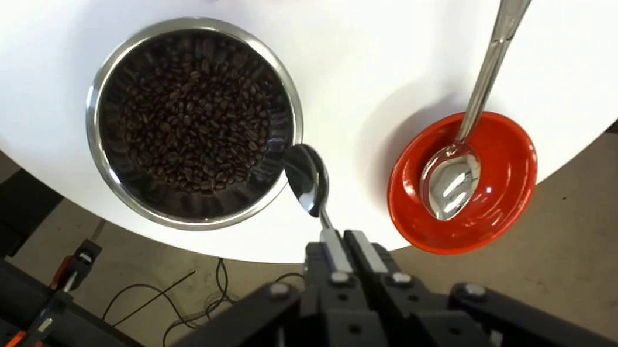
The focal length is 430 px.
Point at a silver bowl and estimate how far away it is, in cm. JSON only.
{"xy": [194, 212], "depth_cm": 45.0}
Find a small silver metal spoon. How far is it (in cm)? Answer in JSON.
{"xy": [448, 181], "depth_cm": 49.7}
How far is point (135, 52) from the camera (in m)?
0.384
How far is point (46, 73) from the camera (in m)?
0.443
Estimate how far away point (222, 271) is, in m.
1.566
